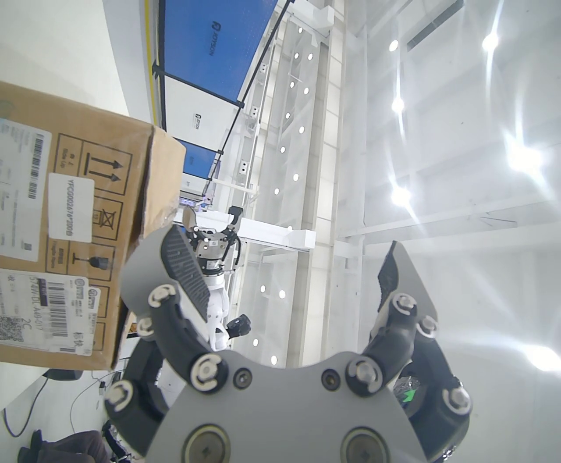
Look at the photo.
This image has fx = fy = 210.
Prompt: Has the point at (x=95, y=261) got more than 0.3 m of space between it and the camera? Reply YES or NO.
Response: NO

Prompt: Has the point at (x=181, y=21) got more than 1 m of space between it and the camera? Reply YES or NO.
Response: YES

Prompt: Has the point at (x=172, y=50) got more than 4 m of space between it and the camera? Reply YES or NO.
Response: NO

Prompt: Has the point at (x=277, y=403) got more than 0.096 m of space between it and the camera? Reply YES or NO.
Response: NO

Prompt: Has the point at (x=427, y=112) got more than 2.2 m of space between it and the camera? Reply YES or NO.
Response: YES

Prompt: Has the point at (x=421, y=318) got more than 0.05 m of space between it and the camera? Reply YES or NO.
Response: YES

